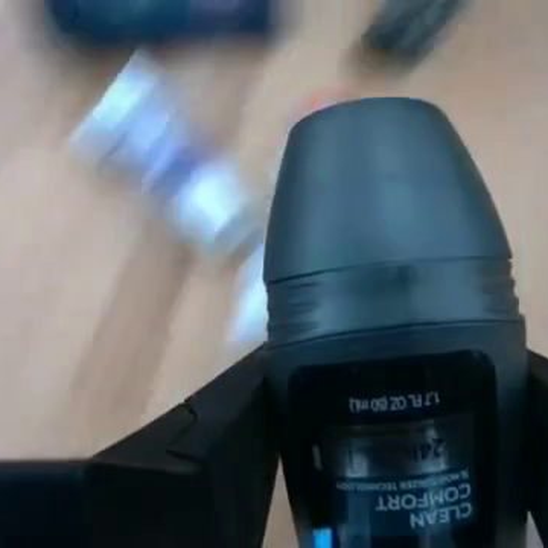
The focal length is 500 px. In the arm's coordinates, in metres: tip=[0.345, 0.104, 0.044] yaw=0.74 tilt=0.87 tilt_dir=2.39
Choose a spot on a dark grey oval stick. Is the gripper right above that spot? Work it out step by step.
Dark grey oval stick: pixel (393, 261)
Going straight down, the gripper lands at: (388, 362)
Offset right in the picture ~ 0.002 m
Offset up in the picture ~ 0.001 m
Picture right, in the arm's axes = (cos(yaw), sin(yaw)) = (cos(0.74), sin(0.74)) = (0.738, 0.674)
Picture up, in the arm's axes = (-sin(yaw), cos(yaw)) = (-0.674, 0.738)
Move = offset right * picture right + offset up * picture up = 0.002 * (0.738, 0.674) + 0.001 * (-0.674, 0.738) = (0.001, 0.002) m
New position = tip + move = (0.345, 0.104) + (0.001, 0.002) = (0.346, 0.106) m
Length of the move = sqrt(0.001**2 + 0.002**2) = 0.002 m
Lined up (within 0.02 m)? 0.002 < 0.02, so yes
